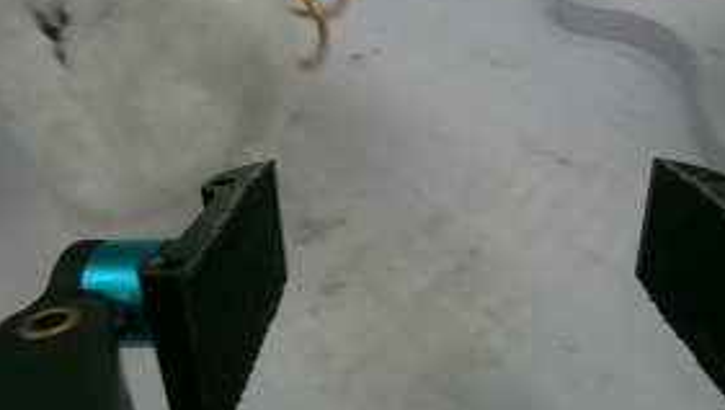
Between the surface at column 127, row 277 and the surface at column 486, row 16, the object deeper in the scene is the surface at column 486, row 16.
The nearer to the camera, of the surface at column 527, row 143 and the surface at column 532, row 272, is the surface at column 532, row 272.
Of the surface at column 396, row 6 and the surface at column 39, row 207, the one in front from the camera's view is the surface at column 39, row 207.
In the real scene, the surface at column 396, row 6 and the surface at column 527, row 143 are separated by 14.4 cm, point to point.
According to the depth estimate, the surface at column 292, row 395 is 17.5 cm from the camera.
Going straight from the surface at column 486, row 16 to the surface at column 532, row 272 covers 16.7 cm.
